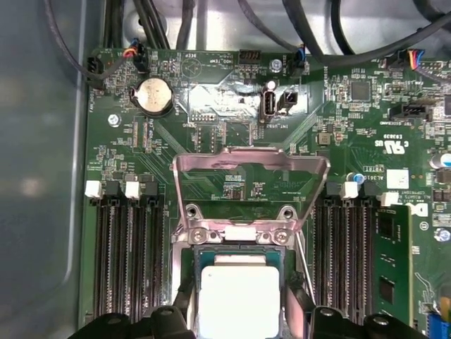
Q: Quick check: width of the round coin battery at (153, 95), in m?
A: Something like 0.022 meters.
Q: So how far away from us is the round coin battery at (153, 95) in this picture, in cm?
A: 16.1 centimeters, roughly.
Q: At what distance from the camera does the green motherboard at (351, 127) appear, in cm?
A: I'd estimate 16.8 centimeters.
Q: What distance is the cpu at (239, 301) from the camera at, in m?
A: Depth: 0.148 meters.
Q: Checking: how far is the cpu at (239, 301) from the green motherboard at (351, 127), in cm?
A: 12.0 centimeters
